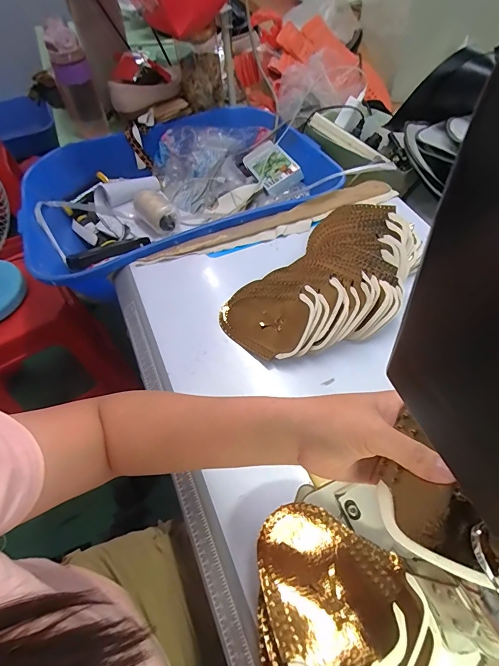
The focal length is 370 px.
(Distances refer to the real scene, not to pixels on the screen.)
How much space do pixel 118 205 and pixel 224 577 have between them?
0.78 metres

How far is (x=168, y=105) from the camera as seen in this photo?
3.036 feet

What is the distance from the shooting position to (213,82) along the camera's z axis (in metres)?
0.92

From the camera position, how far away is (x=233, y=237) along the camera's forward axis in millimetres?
648

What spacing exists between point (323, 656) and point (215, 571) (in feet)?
0.46

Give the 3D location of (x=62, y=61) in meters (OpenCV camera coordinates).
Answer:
(-0.395, -0.574, 0.803)

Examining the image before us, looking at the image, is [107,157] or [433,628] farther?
[107,157]

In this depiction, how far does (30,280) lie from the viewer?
100.4cm

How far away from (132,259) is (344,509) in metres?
0.48

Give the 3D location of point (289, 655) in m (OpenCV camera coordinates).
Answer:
(0.029, 0.235, 0.271)

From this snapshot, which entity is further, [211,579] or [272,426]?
[211,579]

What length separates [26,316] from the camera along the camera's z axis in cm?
92.5

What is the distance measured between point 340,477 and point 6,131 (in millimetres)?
2649

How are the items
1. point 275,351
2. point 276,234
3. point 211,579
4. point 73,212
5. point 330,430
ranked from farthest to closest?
1. point 73,212
2. point 276,234
3. point 275,351
4. point 211,579
5. point 330,430

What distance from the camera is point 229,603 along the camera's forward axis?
1.179ft

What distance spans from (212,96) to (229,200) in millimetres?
291

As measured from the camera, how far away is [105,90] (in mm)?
888

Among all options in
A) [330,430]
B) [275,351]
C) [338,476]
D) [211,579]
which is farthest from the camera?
[275,351]

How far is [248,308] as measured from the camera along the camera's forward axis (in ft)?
1.76

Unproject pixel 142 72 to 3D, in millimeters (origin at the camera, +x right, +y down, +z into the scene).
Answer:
(-248, -605, 879)

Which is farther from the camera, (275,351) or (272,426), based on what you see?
(275,351)

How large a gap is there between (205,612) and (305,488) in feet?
0.82

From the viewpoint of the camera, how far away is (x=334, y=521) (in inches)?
13.54
